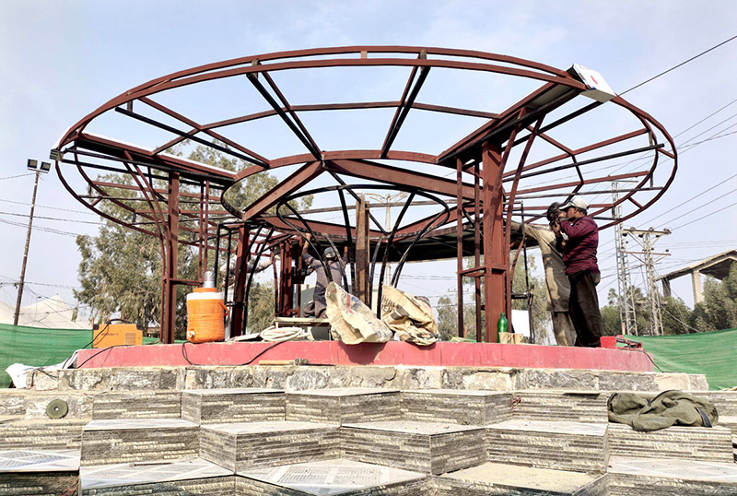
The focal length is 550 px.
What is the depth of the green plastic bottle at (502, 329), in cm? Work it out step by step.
Endpoints: (502, 312), (503, 341)
True span ≈ 34.0 cm
Apparent span = √((503 - 502)² + (341 - 312)²) = 29 px
Depth = focal length × true span / apparent span = 550 × 34.0 / 29 = 644.8 cm
